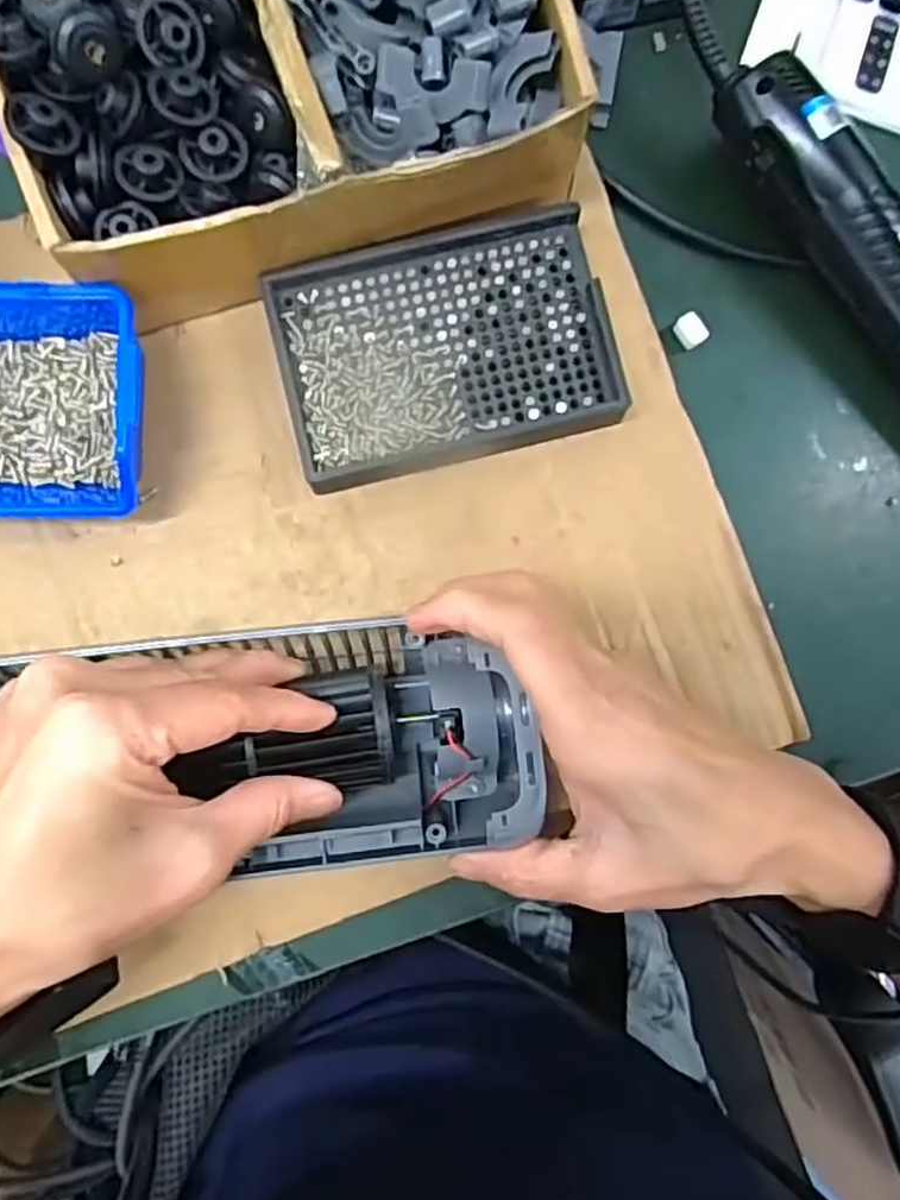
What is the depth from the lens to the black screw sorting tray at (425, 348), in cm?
33.0
